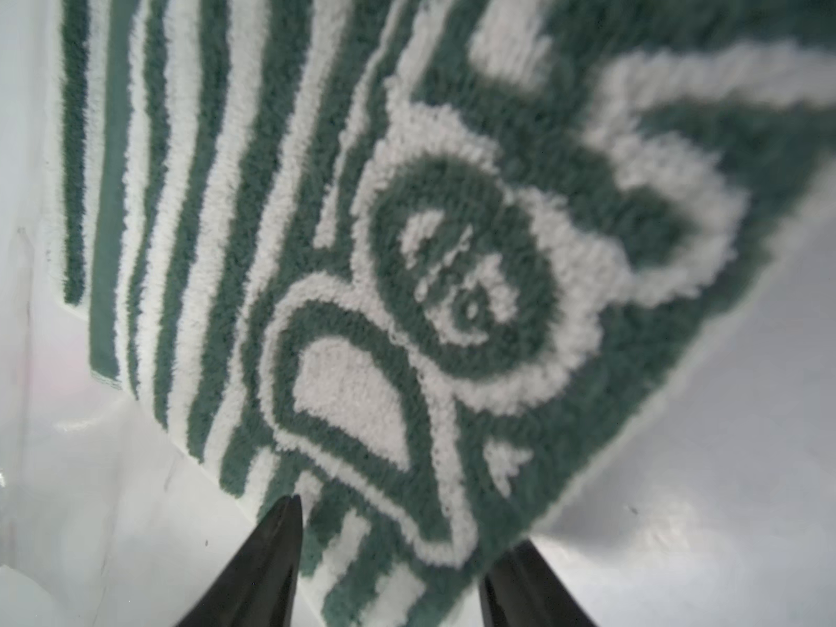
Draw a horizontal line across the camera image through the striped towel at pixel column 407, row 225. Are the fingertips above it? No.
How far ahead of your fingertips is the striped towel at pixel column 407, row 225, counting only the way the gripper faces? About 0.9 cm.
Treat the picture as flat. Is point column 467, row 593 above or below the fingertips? Below.
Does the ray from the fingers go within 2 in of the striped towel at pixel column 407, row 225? No.
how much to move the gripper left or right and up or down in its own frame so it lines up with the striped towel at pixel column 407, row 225 Right 0.3 cm, then up 7.1 cm.
